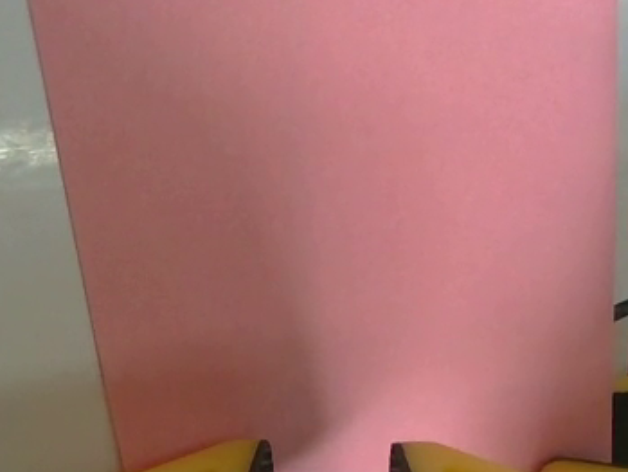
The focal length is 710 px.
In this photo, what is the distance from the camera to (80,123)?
73 mm

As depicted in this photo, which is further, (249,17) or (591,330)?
(591,330)

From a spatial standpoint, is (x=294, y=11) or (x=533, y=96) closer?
(x=294, y=11)

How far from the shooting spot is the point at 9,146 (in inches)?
2.71

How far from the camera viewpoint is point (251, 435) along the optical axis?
0.307 feet

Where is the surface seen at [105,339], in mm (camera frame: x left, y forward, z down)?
(23, 79, 11)

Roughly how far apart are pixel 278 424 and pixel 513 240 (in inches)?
2.11

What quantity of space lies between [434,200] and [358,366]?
0.027 meters

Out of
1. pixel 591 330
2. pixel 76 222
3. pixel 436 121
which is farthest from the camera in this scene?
pixel 591 330

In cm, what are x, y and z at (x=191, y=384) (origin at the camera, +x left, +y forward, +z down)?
(1.5, 8.7, 1.8)

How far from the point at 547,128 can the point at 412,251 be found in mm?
37

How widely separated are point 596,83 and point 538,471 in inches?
2.94

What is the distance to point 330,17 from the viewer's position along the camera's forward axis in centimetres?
9.1

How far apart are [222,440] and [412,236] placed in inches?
1.59

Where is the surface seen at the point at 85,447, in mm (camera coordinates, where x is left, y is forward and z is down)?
(25, 80, 23)

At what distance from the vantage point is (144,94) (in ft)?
0.252

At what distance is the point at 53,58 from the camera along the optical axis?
0.070 metres

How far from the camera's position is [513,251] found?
0.123 metres

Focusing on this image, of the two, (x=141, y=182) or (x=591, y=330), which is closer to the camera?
(x=141, y=182)

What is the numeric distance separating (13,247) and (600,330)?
0.117 meters

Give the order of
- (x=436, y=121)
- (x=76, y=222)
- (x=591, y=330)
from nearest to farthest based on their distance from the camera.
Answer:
(x=76, y=222) < (x=436, y=121) < (x=591, y=330)

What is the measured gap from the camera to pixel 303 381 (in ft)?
0.322

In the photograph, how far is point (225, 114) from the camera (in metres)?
0.084
